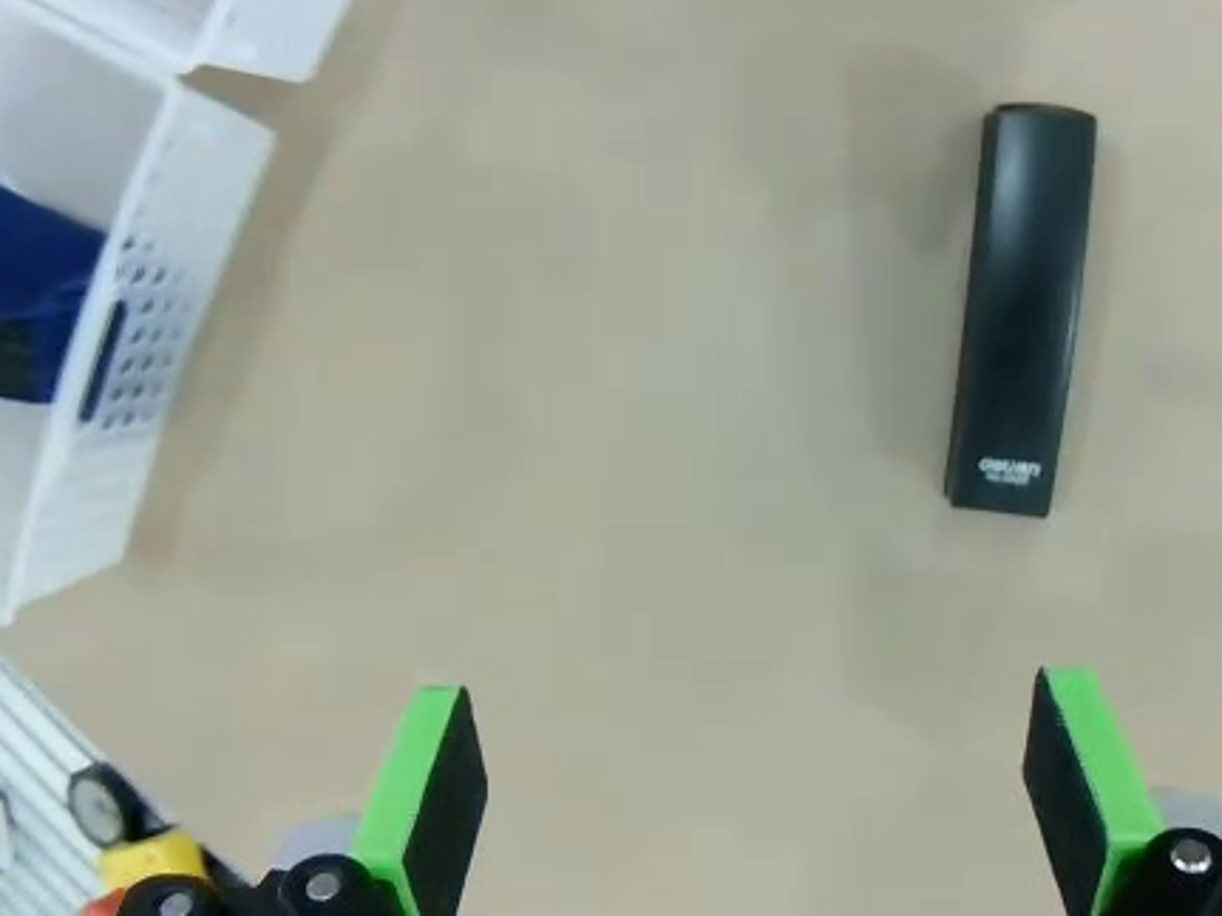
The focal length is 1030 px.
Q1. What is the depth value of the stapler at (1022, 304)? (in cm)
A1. 26.2 cm.

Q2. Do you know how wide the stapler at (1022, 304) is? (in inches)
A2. About 1.2 in.

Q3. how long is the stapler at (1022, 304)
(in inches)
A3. around 4.3 in

